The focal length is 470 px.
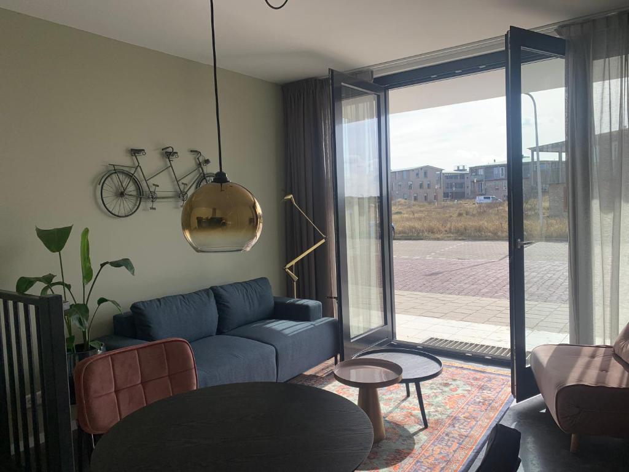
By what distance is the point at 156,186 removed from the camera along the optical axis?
3.66 m

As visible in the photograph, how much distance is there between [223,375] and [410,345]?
2.17 meters

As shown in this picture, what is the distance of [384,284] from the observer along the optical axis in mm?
4426

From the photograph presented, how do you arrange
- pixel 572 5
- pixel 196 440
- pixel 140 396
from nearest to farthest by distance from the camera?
pixel 196 440
pixel 140 396
pixel 572 5

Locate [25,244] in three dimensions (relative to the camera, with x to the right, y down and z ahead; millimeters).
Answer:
(-1793, 51, 2908)

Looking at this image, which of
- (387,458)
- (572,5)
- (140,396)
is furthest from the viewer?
(572,5)

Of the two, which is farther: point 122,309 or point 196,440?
point 122,309

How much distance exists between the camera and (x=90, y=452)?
216 centimetres

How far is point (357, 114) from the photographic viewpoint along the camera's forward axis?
163 inches

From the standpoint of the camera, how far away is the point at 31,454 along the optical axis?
8.96 feet

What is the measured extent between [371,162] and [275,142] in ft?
3.57

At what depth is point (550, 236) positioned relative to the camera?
3.32m

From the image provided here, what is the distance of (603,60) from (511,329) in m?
1.95

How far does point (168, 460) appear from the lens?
1.31 m

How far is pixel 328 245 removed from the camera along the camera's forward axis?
4645mm

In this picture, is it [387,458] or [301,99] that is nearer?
[387,458]

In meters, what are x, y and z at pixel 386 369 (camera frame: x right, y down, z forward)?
(0.45, 0.85, 2.96)

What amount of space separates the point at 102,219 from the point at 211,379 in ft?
4.59

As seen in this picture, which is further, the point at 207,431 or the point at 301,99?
the point at 301,99

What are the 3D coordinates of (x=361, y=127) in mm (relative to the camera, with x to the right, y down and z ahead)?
(419, -968, 4184)

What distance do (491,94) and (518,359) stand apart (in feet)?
11.1

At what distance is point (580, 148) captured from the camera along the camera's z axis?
10.8 feet

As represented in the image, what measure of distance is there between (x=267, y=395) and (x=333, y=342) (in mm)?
2290
